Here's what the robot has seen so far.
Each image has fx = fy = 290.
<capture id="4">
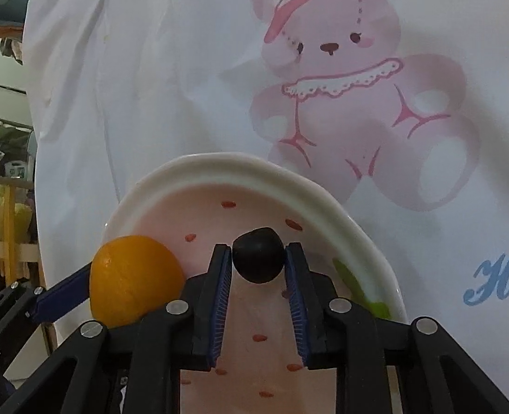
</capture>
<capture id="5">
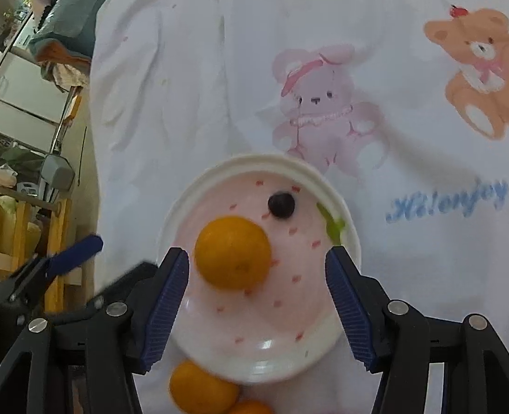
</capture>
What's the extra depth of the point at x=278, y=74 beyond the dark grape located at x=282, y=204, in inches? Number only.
1.5
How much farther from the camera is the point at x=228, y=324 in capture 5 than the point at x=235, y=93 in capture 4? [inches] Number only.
4.2
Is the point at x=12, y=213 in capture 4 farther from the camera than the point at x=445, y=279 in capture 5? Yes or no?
yes
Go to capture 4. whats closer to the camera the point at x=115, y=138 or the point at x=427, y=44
point at x=427, y=44
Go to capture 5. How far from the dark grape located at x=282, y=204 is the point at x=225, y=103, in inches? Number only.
5.3
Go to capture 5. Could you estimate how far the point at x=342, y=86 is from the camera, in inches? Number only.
9.2
